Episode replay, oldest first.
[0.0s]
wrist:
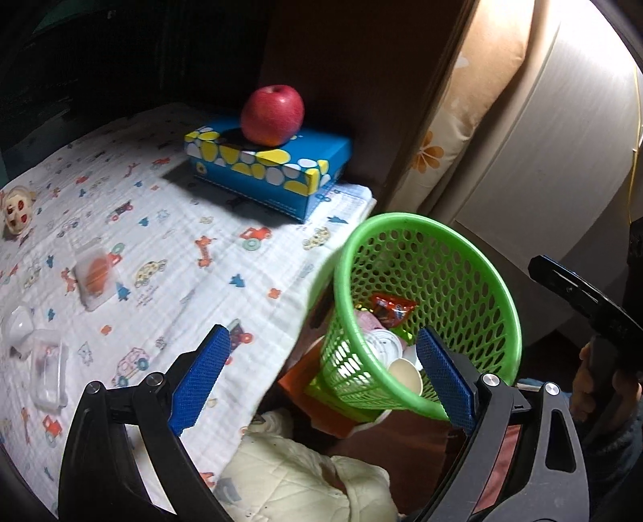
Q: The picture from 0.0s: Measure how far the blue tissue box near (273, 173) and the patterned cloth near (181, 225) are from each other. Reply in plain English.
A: Straight-line distance, the blue tissue box near (273, 173) to the patterned cloth near (181, 225): 14.6 cm.
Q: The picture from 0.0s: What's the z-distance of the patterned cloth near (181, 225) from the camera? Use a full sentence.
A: The image puts the patterned cloth near (181, 225) at a depth of 29.7 cm.
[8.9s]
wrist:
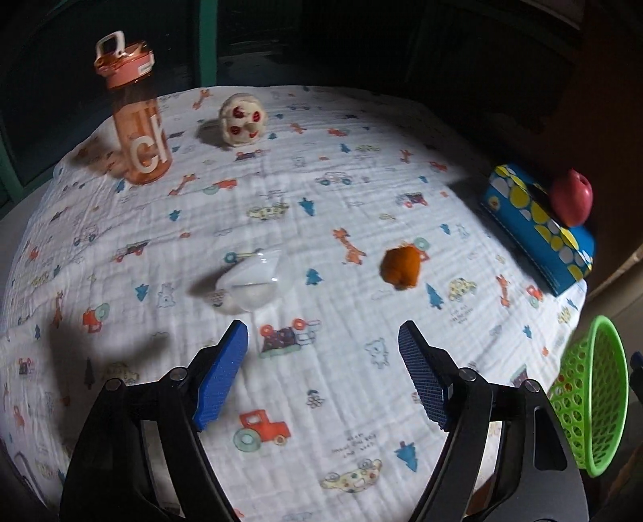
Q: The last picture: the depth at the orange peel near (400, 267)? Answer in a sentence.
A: The distance between the camera and the orange peel near (400, 267) comes out to 24.2 cm.
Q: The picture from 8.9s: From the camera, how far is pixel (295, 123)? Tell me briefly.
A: The distance between the lens and pixel (295, 123) is 42.9 cm.
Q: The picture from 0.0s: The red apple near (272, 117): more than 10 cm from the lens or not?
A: yes
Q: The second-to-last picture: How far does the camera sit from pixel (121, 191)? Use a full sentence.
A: From the look of it, pixel (121, 191) is 31.0 cm from the camera.
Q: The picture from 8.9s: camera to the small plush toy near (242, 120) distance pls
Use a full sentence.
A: In camera coordinates, the small plush toy near (242, 120) has a depth of 31.2 cm.
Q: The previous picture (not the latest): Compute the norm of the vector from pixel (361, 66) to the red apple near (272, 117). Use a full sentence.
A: In the real scene, pixel (361, 66) and the red apple near (272, 117) are separated by 17.2 cm, point to point.
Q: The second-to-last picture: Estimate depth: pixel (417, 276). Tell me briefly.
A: The camera sees pixel (417, 276) at a depth of 39.3 cm.
